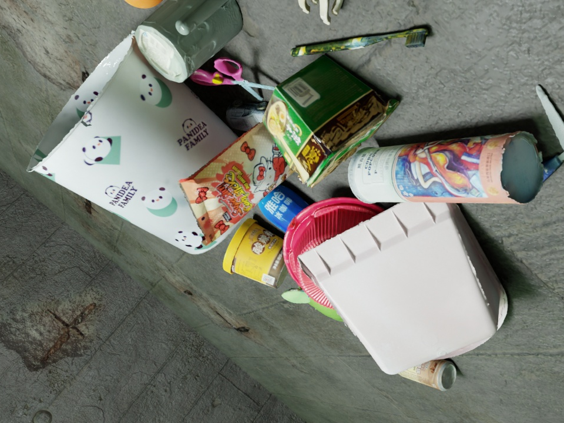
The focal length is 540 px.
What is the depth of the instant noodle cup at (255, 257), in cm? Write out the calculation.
Edge pixels: (228, 244), (287, 273)
Physical size across the line of sight: about 13.1 cm
Size in pixels = sqrt((287 - 228)^2 + (273 - 244)^2) = 66 px
Distance from the camera = focal length * physical size / size in pixels = 540 * 13.1 / 66 = 107.2 cm
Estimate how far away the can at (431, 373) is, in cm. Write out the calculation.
Edge pixels: (403, 371), (450, 387)
Physical size across the line of sight: about 10.0 cm
Size in pixels = sqrt((450 - 403)^2 + (387 - 371)^2) = 50 px
Distance from the camera = focal length * physical size / size in pixels = 540 * 10.0 / 50 = 108.0 cm
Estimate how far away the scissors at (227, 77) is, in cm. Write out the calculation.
Edge pixels: (198, 69), (273, 89)
Physical size across the line of sight: about 10.1 cm
Size in pixels = sqrt((273 - 198)^2 + (89 - 69)^2) = 78 px
Distance from the camera = focal length * physical size / size in pixels = 540 * 10.1 / 78 = 69.9 cm
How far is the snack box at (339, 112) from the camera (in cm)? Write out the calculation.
Edge pixels: (301, 182), (397, 100)
Physical size across the line of sight: about 14.6 cm
Size in pixels = sqrt((397 - 301)^2 + (182 - 100)^2) = 126 px
Distance from the camera = focal length * physical size / size in pixels = 540 * 14.6 / 126 = 62.6 cm
